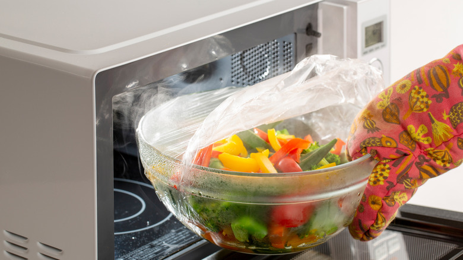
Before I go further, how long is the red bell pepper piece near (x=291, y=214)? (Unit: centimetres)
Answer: The physical length of the red bell pepper piece near (x=291, y=214) comes to roughly 4.0 centimetres.
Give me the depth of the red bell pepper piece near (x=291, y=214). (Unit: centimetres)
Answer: Seen from the camera, the red bell pepper piece near (x=291, y=214) lies at a depth of 81.6 centimetres.
